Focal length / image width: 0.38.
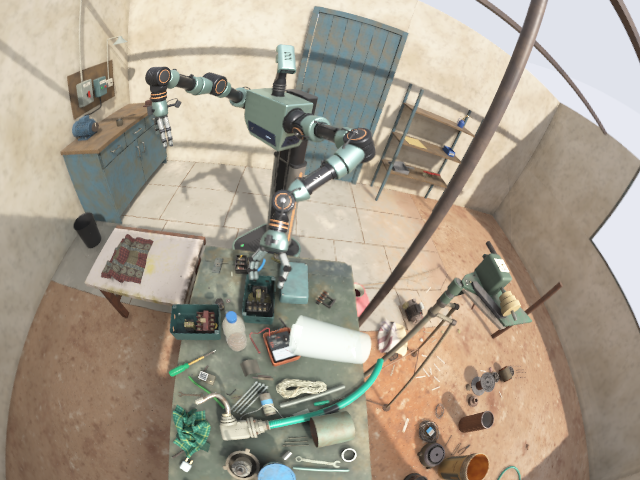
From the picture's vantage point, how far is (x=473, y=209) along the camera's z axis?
3.66 metres

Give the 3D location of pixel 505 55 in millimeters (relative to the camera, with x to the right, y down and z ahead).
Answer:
(2316, -2304, 1773)

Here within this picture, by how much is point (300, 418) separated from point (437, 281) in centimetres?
210.0

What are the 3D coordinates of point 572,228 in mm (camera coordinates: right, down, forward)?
(3517, -160, 2079)

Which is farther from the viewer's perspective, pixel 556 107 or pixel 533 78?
pixel 556 107

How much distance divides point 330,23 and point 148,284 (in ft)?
8.80

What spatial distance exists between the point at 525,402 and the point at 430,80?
3618 millimetres

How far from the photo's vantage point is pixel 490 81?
207.9 cm

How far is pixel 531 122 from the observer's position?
2.39m

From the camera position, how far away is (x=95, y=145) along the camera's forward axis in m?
1.31

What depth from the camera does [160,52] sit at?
1.72m

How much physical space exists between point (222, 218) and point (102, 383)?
5.966 ft

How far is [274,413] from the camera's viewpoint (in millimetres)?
631

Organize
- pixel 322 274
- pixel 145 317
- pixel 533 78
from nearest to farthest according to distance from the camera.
pixel 322 274 < pixel 145 317 < pixel 533 78

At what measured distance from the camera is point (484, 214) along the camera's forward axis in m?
3.69

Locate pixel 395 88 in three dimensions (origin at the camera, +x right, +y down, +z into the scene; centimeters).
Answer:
(85.4, -171.3, 229.7)

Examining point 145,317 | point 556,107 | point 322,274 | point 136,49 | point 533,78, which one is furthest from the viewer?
point 556,107

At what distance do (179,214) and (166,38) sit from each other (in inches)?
79.88

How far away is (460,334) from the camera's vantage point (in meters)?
1.89

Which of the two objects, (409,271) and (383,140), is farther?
(383,140)

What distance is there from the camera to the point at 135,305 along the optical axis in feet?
4.70

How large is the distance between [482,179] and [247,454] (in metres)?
4.21

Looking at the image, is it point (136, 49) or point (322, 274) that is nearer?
point (322, 274)
